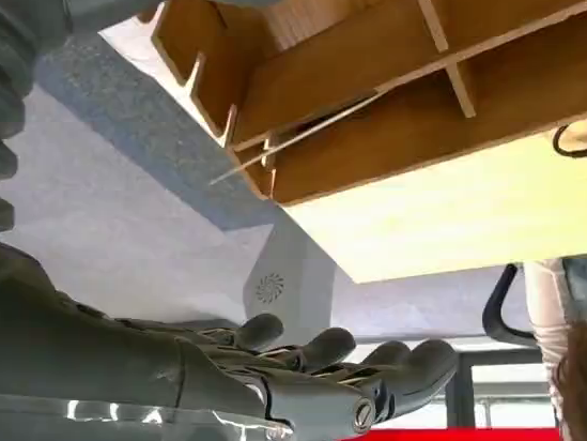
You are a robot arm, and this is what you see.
Query: Tell me the distance from the camera to the point at (319,315).
Result: About 1.36 m.
Query: Tell me the distance from the camera to the point at (117,221).
Result: About 2.17 m.
Query: Tell me the distance from the camera to the point at (139,78).
Result: About 1.39 m.
Query: Tell me the distance from the camera to the point at (97,263).
Result: About 2.61 m.
Query: Tell me the distance from the camera to the point at (111,132).
Result: About 1.63 m.
Query: Tell me the distance from the camera to the point at (245,240).
Result: About 2.19 m.
Query: In this image, is the point at (277,252) over 3 m away from the camera?
Result: No.
Query: In the actual world, the point at (97,263) is how far from the point at (277,252)?
Result: About 1.60 m.
